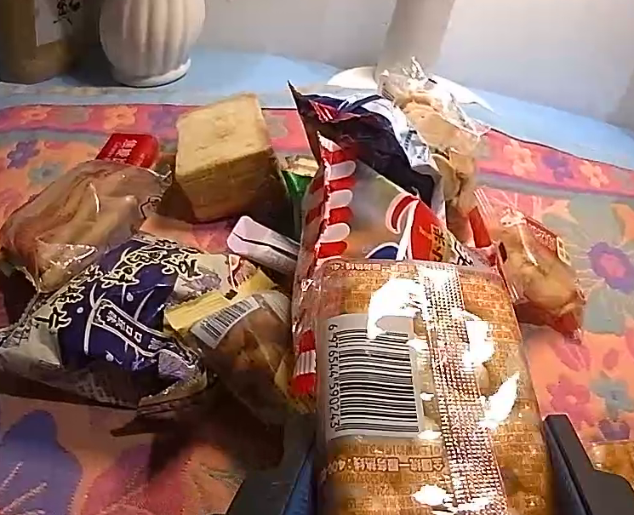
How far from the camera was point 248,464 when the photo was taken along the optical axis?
200 millimetres

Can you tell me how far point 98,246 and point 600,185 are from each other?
0.369 metres

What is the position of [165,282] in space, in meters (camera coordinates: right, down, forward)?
(-0.060, 0.009, 0.201)

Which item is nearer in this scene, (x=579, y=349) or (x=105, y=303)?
(x=105, y=303)

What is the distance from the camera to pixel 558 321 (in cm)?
26.8

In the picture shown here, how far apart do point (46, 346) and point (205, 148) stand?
148 millimetres

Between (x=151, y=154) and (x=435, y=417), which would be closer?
(x=435, y=417)

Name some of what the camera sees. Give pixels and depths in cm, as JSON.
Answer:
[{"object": "pen holder", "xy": [37, 15], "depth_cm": 38.3}, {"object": "purple bag", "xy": [109, 322], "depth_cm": 18.3}]

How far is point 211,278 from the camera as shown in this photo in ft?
0.706

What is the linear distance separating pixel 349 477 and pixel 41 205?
204 millimetres

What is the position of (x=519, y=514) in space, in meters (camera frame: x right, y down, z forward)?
(0.036, 0.048, 0.084)

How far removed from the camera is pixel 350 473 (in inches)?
3.54

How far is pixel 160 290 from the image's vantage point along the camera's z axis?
0.646 feet

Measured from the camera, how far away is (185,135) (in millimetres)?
302

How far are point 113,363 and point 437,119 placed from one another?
19.9 cm

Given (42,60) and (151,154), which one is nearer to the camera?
(151,154)

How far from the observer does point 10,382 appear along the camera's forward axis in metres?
0.208

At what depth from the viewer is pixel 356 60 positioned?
1.645 feet
